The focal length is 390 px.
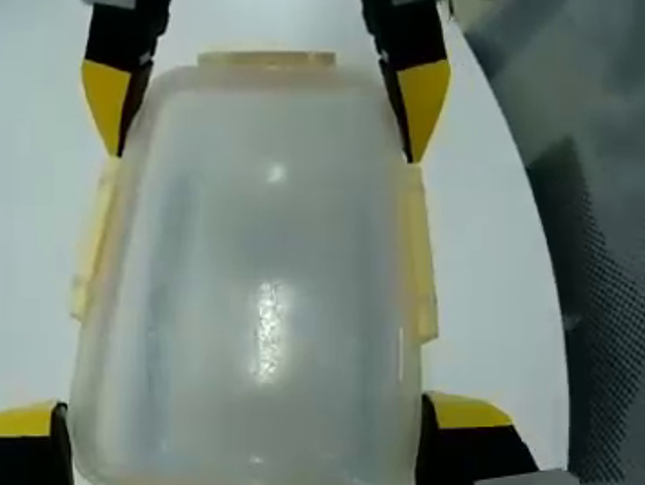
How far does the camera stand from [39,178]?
0.203 m

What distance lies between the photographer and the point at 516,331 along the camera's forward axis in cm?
19.6

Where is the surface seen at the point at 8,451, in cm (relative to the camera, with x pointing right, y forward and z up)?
(-7.0, 5.8, -5.2)

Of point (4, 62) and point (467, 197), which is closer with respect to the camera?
point (467, 197)

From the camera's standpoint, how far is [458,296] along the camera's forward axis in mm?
201

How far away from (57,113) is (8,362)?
18.5 centimetres

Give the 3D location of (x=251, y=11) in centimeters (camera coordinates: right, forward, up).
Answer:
(-5.2, 28.5, 19.8)

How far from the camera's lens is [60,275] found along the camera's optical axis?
18.0 cm

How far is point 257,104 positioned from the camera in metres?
0.172

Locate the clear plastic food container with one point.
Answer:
(258, 278)

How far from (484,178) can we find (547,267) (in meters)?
0.070

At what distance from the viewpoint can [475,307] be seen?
19.9 cm

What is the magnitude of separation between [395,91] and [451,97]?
0.148 meters

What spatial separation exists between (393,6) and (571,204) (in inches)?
8.13

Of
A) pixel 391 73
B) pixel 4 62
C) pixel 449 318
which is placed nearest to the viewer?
pixel 391 73

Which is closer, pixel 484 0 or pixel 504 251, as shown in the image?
pixel 504 251

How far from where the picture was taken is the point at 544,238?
0.726 feet

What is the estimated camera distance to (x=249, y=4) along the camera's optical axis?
290 millimetres
